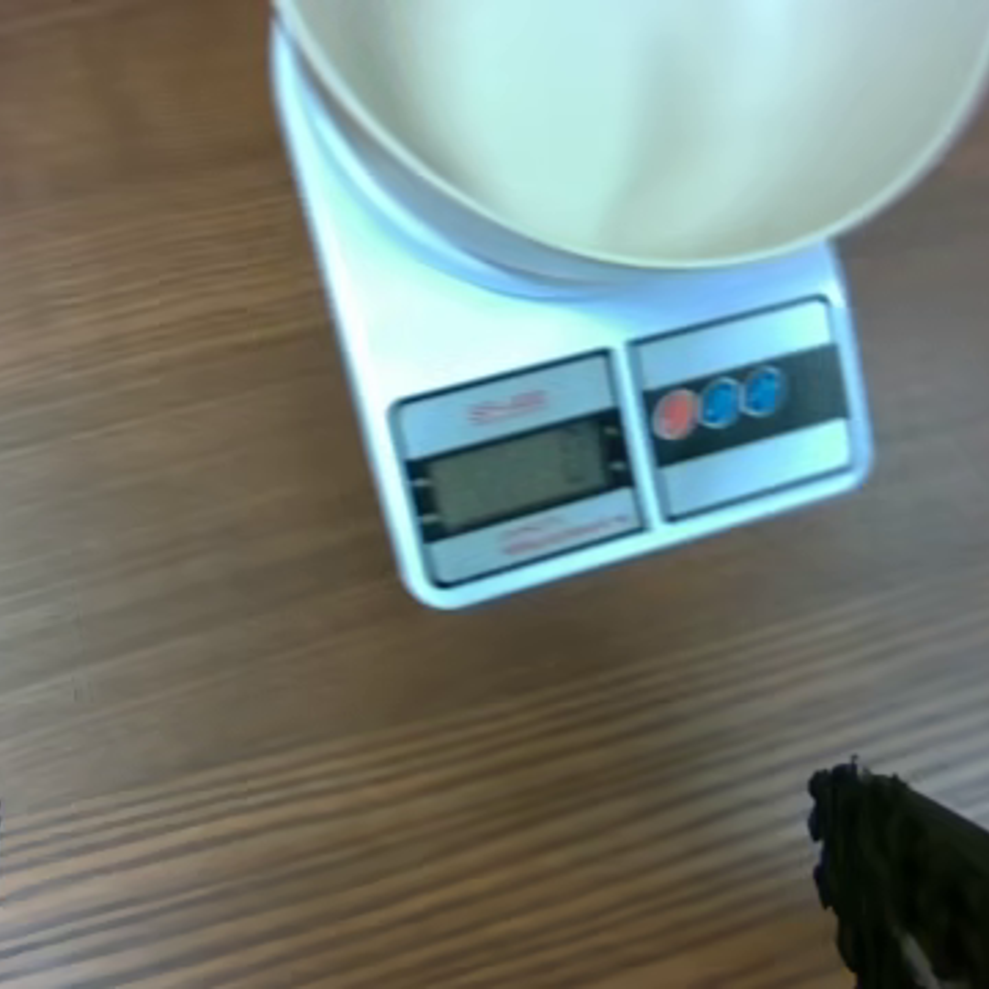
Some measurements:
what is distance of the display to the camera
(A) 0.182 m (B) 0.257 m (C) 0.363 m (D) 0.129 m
(B)
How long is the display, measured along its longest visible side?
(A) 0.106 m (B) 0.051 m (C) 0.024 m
(B)
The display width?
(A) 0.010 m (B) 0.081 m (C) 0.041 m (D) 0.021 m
(D)
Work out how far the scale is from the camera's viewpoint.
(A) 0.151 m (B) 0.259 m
(B)
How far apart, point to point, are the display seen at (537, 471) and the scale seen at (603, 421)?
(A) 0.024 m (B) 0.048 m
(A)
